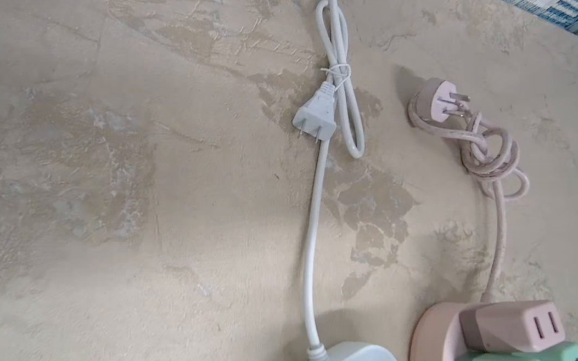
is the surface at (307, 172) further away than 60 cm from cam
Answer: Nope
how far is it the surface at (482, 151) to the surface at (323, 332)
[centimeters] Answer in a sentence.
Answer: A string stretched from the surface at (482, 151) to the surface at (323, 332) would measure 22.8 cm.
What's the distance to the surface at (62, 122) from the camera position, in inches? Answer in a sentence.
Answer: From the viewpoint of this photo, the surface at (62, 122) is 7.8 in away.
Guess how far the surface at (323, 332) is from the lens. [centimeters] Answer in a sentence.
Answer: The surface at (323, 332) has a depth from the camera of 25.3 cm.
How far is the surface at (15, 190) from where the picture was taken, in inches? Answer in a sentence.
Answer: From the lens, the surface at (15, 190) is about 7.0 in away.
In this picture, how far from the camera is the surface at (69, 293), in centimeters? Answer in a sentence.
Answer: The distance between the lens and the surface at (69, 293) is 17.8 cm.
